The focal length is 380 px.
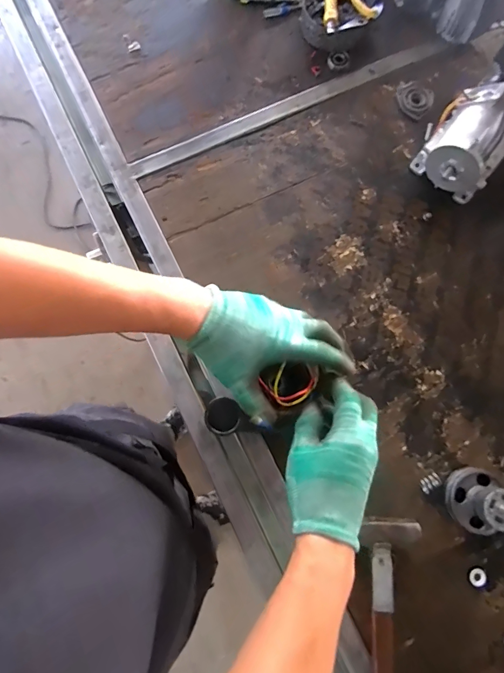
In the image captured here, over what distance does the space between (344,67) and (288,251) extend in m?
0.39

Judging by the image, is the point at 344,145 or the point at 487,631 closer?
the point at 487,631

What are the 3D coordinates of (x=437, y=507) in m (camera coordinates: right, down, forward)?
(0.280, 0.257, 0.567)

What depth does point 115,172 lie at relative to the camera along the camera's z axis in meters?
0.66

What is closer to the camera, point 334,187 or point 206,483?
point 334,187

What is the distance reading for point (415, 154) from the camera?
68.4 centimetres

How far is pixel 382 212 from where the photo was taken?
657mm

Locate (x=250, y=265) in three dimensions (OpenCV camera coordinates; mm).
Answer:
(-3, -120, 636)

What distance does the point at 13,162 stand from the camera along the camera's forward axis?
164.2 centimetres

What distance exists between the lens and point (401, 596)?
554mm

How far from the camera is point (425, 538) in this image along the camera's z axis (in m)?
0.56

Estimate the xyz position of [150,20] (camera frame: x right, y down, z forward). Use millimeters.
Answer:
(-197, -615, 733)

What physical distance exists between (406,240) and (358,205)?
103 mm

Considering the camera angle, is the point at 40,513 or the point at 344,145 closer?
the point at 40,513

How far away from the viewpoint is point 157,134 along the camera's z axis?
686 mm

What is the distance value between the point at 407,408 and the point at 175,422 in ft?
2.80

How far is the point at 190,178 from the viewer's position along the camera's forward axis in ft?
2.19

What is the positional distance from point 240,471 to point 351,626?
270 mm

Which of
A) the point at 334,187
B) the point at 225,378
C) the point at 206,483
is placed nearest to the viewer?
the point at 225,378

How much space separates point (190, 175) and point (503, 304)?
1.898 ft

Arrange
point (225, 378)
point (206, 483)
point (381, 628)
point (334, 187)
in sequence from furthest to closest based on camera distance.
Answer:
point (206, 483) → point (334, 187) → point (381, 628) → point (225, 378)

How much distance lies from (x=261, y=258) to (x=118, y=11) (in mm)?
594

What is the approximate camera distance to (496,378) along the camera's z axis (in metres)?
0.60
